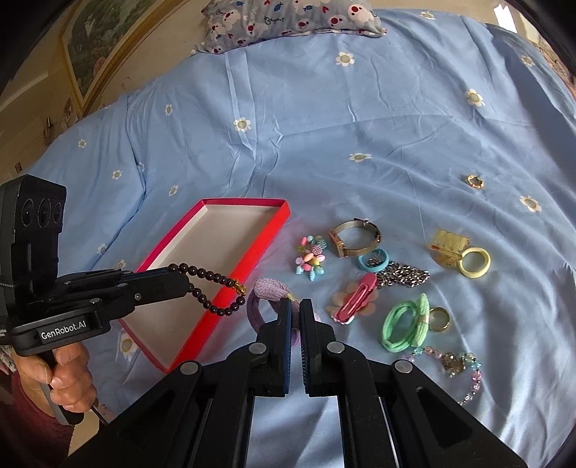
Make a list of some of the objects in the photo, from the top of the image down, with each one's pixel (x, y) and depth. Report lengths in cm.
gold ring: [473, 181]; 25.4 cm
red white box: [228, 237]; 35.1 cm
colorful bead bracelet: [311, 248]; 26.6 cm
gold wristwatch: [342, 252]; 24.7 cm
silver metal chain: [395, 273]; 21.0 cm
pink hair clip: [360, 298]; 19.6 cm
gold ring: [433, 311]; 16.2 cm
green hair tie: [415, 335]; 14.2 cm

